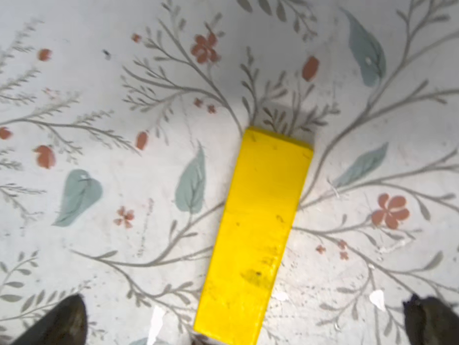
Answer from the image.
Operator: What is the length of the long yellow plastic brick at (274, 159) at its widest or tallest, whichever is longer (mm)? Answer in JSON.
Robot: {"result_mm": 91}
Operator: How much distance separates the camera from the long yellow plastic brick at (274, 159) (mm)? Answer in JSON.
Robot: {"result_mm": 137}
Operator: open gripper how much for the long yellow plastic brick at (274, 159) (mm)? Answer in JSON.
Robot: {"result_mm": 29}
